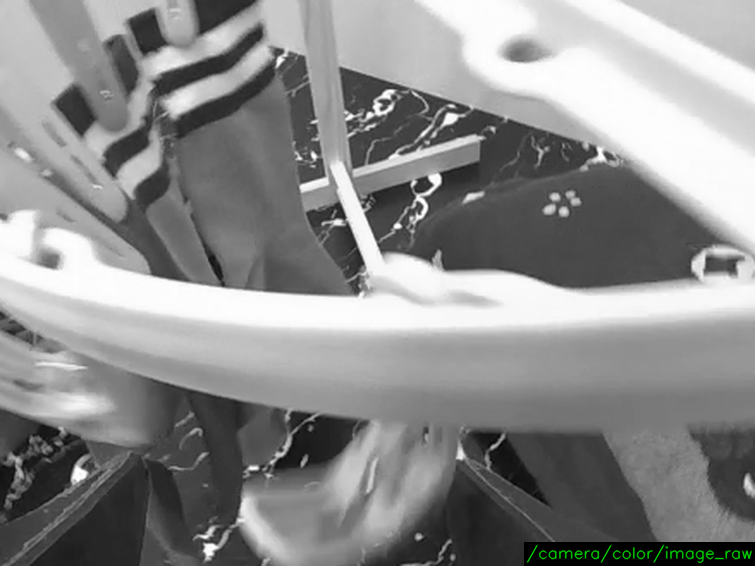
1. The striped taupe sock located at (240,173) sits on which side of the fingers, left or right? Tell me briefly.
The answer is left.
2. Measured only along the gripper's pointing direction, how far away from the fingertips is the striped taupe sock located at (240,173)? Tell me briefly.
Approximately 19.9 cm.
